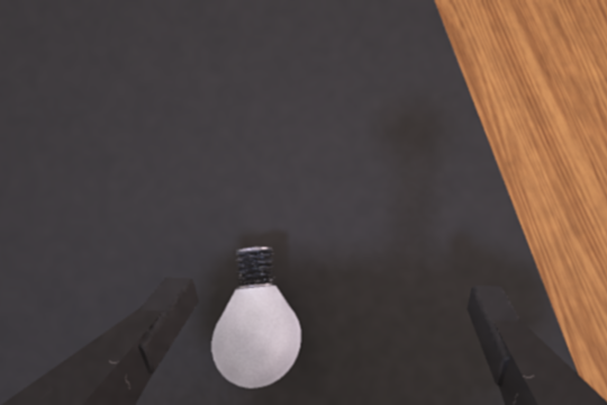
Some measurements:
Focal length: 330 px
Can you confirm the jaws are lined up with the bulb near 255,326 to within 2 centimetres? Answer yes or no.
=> no
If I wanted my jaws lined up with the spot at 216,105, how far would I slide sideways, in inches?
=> left 3 inches
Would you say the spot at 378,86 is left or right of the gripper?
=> right
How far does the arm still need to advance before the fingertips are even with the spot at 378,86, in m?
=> 0.11 metres
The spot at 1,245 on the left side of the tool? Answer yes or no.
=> yes
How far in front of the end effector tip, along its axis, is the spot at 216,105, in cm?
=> 10 centimetres
